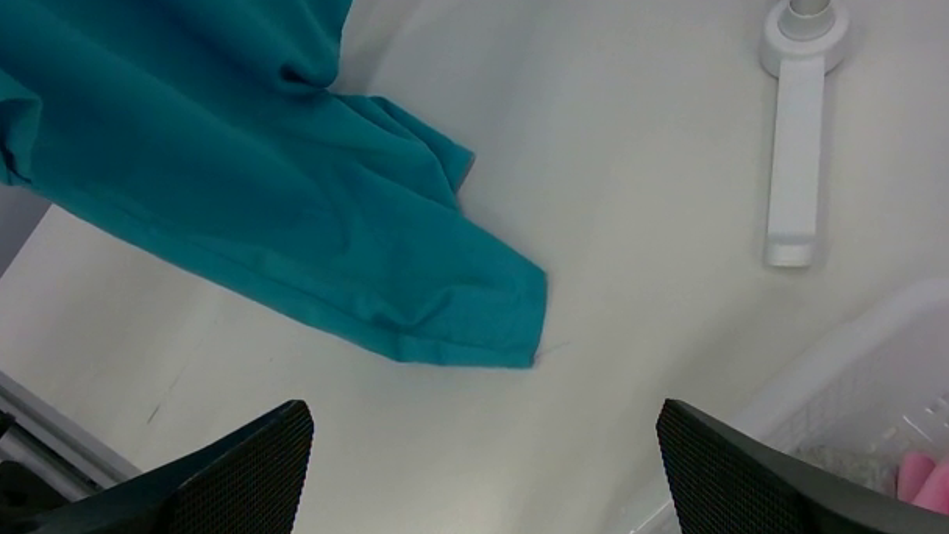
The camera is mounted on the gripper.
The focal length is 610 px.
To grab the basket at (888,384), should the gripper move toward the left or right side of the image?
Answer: Right.
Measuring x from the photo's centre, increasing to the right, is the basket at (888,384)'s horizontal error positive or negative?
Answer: Positive.
